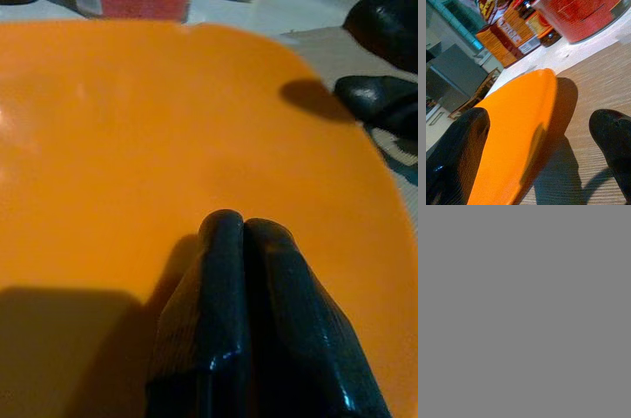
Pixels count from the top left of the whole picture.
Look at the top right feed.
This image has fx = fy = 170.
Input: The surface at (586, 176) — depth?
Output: ~9.8 centimetres.
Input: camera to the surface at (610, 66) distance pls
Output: ~15.5 centimetres.
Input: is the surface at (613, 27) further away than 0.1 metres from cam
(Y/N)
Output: Y.
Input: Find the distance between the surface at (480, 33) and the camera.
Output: ~45.5 centimetres.
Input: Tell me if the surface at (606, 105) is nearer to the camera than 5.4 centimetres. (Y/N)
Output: N.
